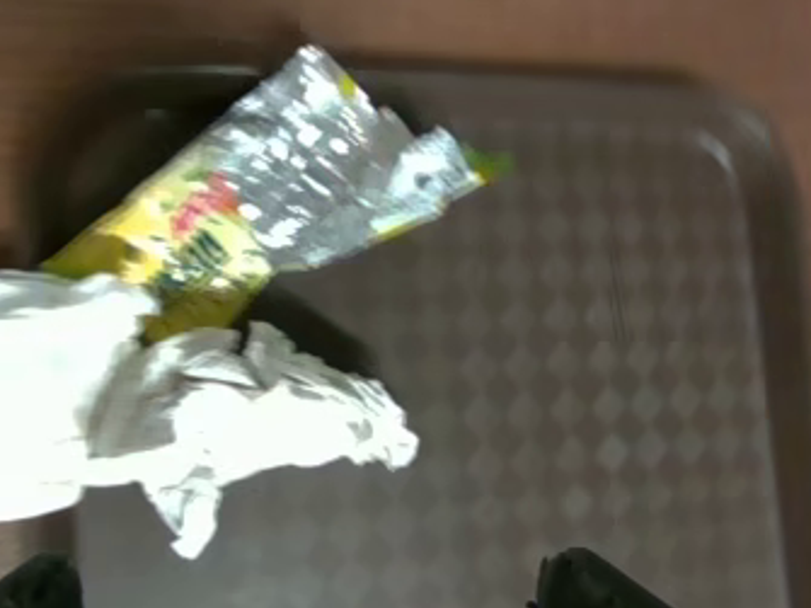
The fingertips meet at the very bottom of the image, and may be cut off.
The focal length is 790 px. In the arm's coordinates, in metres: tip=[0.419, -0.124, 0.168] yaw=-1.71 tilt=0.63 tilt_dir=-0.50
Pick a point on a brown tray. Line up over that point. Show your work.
Brown tray: pixel (577, 323)
Where the gripper would land: (184, 487)
Offset right in the picture ≈ 0.153 m
Offset up in the picture ≈ 0.057 m
Picture right, in the arm's axes = (cos(yaw), sin(yaw)) = (cos(-1.71), sin(-1.71)) = (-0.139, -0.990)
Picture up, in the arm's axes = (-sin(yaw), cos(yaw)) = (0.990, -0.139)
Move = offset right × picture right + offset up × picture up = 0.153 × (-0.139, -0.990) + 0.057 × (0.990, -0.139) = (0.035, -0.159) m
Target = tip + move = (0.419, -0.124) + (0.035, -0.159) = (0.454, -0.283) m
Distance to move = √(0.035² + (-0.159)²) = 0.163 m
Lined up before moving (within 0.02 m)? 0.163 ≥ 0.02, so no
